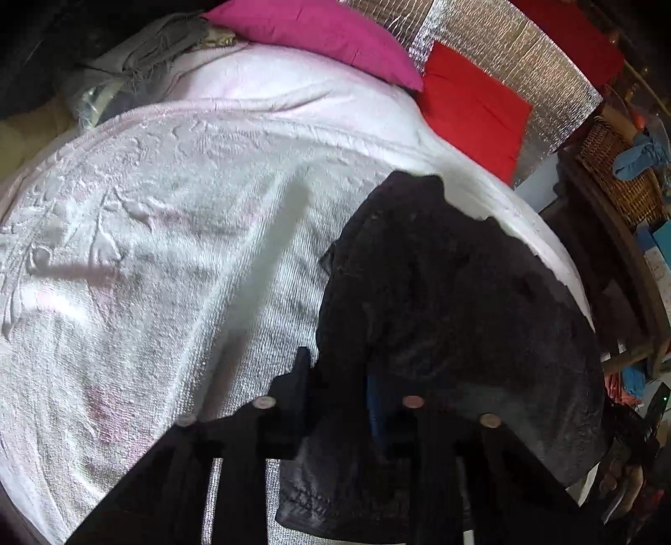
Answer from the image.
[request] Estimate how far pixel <195, 137> lies from pixel <501, 151> in the physical scene. Report lengths in centimeters.
[reply] 88.3
[request] Tell me how far it is between pixel <439, 108> and pixel <233, 207>. Report lengths in centimeters.
[reply] 72.5
[request] Need to know if pixel <501, 151> is further from the camera than pixel <343, 71>.
[reply] yes
[request] Pixel <286, 137> farther than pixel <195, 137> by? Report lengths in centimeters.
[reply] 5.6
[request] Answer this for the image: pixel <233, 207> closer to the camera than pixel <439, 108>?
[reply] yes
[request] distance camera pixel <241, 210>
Report lengths in centimeters.
[reply] 20.1
